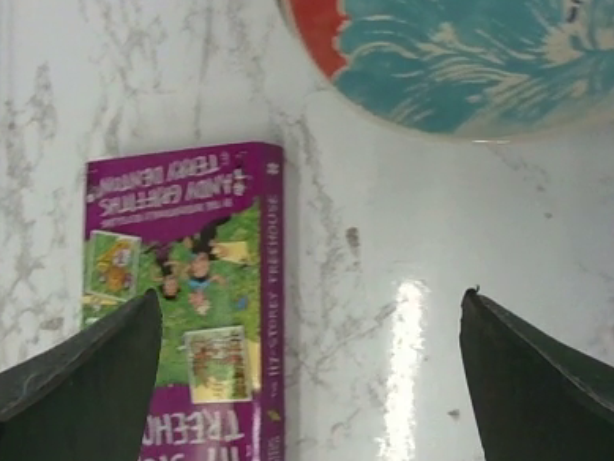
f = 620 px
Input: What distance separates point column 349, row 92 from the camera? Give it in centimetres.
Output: 25.9cm.
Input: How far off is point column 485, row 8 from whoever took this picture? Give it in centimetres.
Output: 24.5cm.
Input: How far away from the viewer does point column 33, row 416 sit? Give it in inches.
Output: 3.3in.
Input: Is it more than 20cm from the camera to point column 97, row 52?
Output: Yes.
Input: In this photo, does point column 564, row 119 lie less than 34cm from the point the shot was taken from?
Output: Yes.
